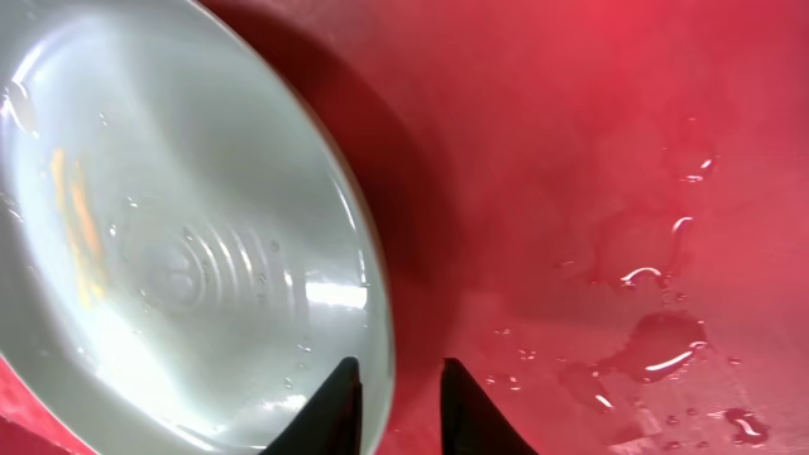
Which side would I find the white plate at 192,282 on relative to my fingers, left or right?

Left.

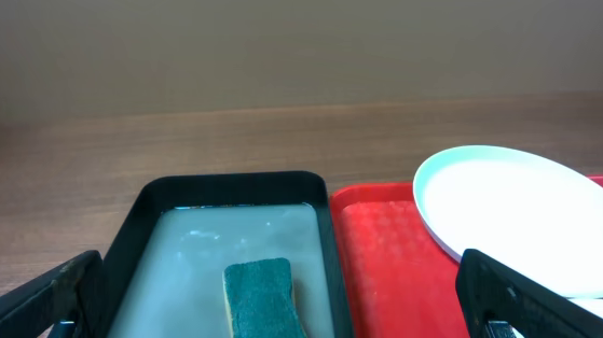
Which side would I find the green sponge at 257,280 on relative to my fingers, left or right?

Left.

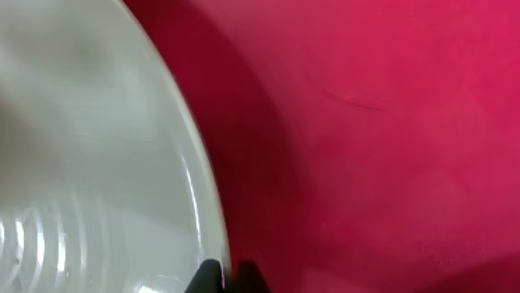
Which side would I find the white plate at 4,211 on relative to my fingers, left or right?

Left.

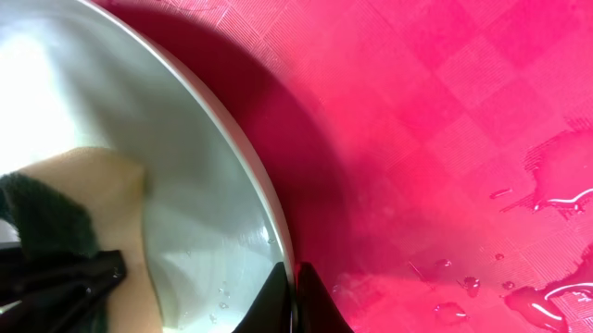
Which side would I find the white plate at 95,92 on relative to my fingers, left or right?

Left.

